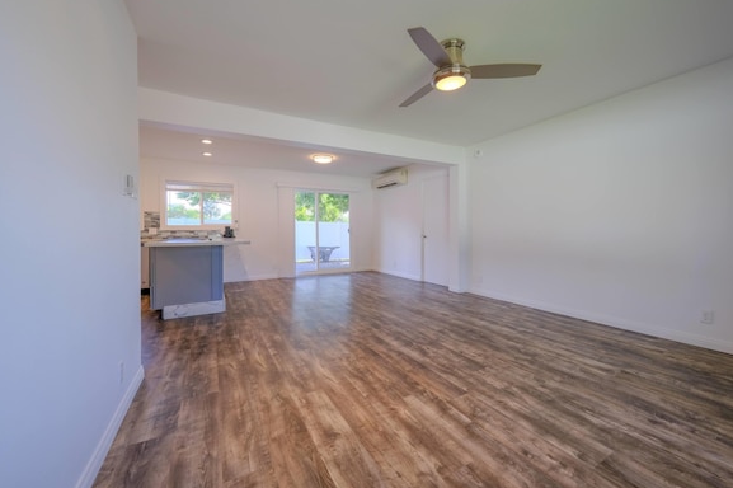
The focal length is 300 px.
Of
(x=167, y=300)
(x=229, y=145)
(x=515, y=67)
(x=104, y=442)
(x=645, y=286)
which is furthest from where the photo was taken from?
(x=229, y=145)

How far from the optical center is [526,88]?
9.26 ft

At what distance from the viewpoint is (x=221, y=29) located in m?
2.09

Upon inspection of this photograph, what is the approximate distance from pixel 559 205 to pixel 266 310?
4136 mm

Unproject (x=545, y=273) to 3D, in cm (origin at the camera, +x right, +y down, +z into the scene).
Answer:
(243, 39, 390)

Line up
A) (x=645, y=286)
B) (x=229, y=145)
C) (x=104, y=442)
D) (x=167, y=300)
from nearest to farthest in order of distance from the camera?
(x=104, y=442) → (x=645, y=286) → (x=167, y=300) → (x=229, y=145)

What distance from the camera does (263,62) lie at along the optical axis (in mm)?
2467

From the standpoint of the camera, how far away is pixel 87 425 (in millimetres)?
1374

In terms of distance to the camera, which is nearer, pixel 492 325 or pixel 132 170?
pixel 132 170

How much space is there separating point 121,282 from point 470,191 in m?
4.62

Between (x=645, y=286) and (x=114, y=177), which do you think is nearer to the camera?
(x=114, y=177)

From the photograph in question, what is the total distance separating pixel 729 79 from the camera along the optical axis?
237 centimetres

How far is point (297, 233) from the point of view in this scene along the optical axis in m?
7.11

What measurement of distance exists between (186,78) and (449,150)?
366 cm

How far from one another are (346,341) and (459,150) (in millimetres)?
3646

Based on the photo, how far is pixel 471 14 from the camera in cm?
188

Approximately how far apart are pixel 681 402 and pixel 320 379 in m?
2.40

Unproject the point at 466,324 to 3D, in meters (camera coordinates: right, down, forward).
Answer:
(1.19, 0.93, 3.44)

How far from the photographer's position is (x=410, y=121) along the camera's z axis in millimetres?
3704

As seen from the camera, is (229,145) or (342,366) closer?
(342,366)

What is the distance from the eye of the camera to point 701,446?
1.48m

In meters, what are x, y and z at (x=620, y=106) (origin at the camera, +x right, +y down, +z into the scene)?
(2.76, -1.49, 3.02)

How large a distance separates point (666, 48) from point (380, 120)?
2.66 m
